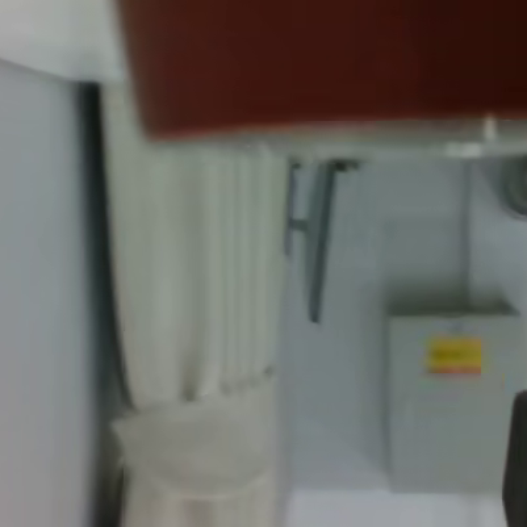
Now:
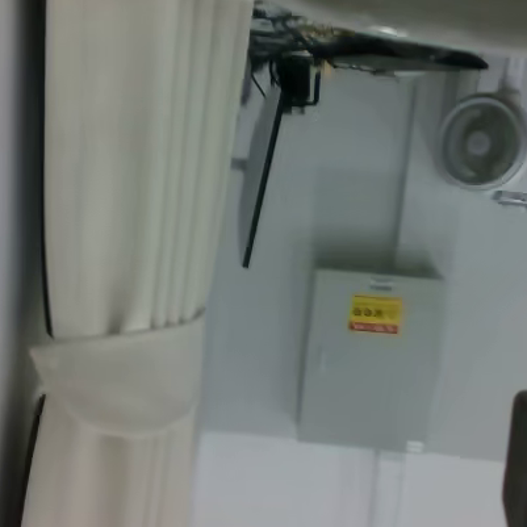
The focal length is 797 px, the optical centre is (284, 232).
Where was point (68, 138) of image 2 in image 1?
[130, 223]
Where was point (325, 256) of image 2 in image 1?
[397, 304]
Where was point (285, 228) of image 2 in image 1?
[354, 279]
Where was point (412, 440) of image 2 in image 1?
hidden
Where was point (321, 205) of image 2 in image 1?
[387, 253]
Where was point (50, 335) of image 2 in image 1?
[129, 407]
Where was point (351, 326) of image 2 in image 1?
[431, 371]
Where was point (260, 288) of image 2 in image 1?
[336, 342]
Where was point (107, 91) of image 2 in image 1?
[160, 176]
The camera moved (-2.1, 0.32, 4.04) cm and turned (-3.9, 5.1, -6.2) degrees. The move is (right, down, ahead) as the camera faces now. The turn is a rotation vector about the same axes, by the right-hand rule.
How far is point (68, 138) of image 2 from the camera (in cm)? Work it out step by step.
Same point in image 1: (130, 223)
Lens distortion: small
Without the rotation = (130, 223) rotated by (3.9, -5.1, 6.2) degrees = (59, 147)
Disparity in x = 59 - 68 = -9 px, too small to triangulate
Estimated depth ≈ 70.4 cm
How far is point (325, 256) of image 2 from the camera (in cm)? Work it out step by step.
Same point in image 1: (397, 304)
Lens distortion: small
Without the rotation = (397, 304) rotated by (3.9, -5.1, 6.2) degrees = (320, 257)
Disparity in x = 320 - 325 = -5 px, too small to triangulate
Estimated depth ≈ 296.4 cm
